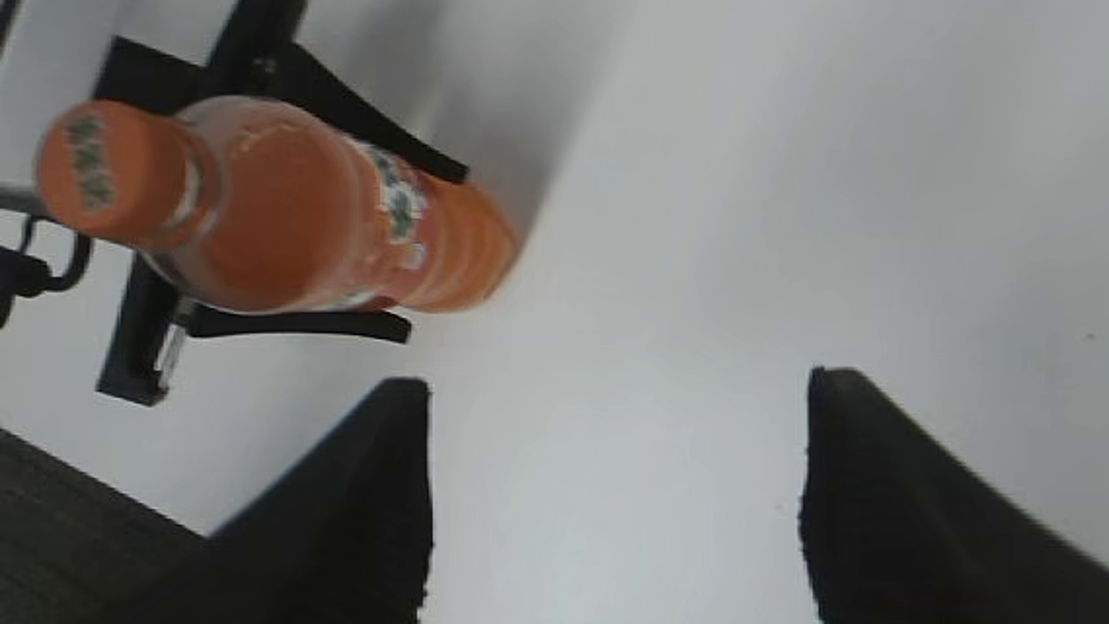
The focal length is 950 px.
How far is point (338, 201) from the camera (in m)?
0.263
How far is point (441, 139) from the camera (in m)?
0.442
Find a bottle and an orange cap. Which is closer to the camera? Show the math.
Bottle: at (248, 201), depth ≈ 23.6 cm
Orange cap: at (110, 168), depth ≈ 20.4 cm
Comparison: 20.4 < 23.6
Closer to the camera: orange cap
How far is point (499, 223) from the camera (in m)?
0.421
